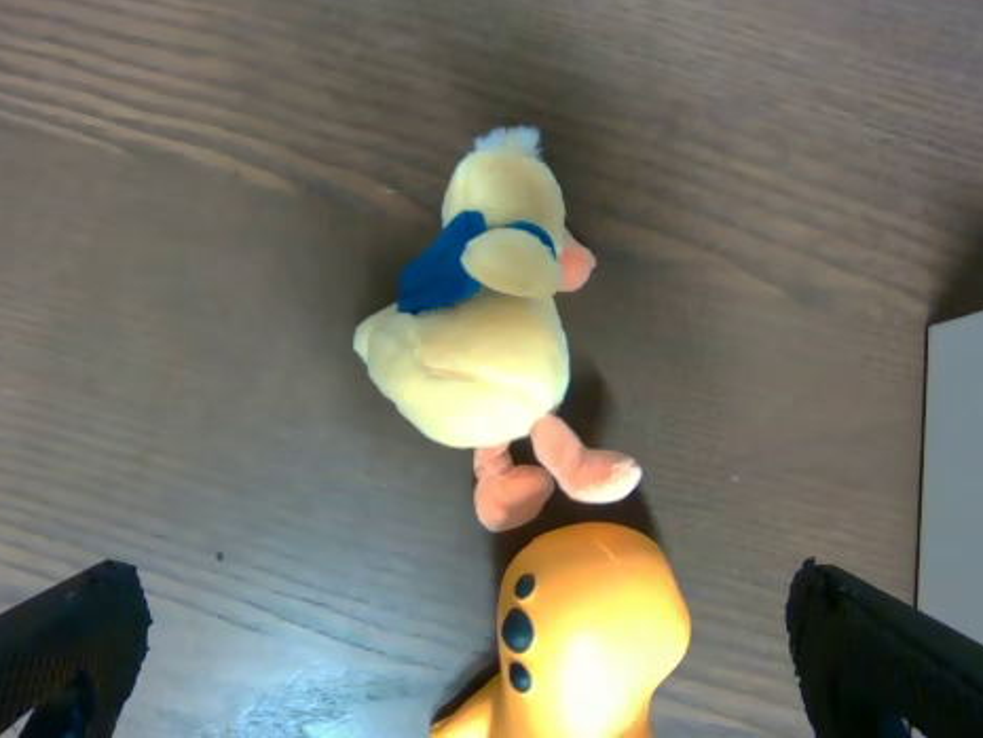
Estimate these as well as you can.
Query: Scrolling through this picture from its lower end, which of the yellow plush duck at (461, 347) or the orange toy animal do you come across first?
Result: the orange toy animal
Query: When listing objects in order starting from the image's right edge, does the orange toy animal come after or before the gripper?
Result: before
